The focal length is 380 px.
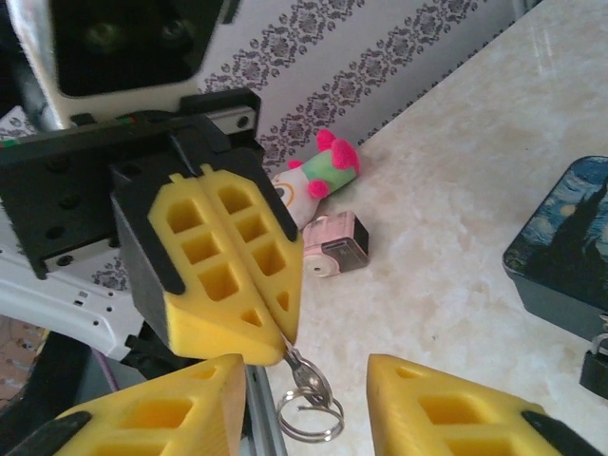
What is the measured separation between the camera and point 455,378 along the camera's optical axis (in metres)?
0.08

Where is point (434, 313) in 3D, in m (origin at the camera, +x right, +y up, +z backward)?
(0.137, -0.085, -0.391)

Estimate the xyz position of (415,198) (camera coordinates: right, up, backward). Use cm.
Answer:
(15.2, 4.6, -51.1)

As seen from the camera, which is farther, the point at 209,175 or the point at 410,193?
the point at 410,193

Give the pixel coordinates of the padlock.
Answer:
[598, 369]

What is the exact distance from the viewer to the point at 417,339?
384mm

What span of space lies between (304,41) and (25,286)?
1.726 ft

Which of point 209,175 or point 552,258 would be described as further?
point 552,258

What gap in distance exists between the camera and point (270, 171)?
72.3 cm

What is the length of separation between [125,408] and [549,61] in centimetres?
65.8

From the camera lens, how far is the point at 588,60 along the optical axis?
0.49 meters

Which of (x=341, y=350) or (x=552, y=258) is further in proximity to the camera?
(x=341, y=350)

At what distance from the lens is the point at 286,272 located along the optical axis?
0.12 metres

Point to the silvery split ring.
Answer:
(309, 414)

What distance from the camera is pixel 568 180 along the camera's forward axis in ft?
1.02

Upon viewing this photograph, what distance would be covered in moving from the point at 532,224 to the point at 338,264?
0.23m

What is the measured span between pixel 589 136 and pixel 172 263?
48.7 cm

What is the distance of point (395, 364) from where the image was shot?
0.08 m

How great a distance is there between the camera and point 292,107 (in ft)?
2.19
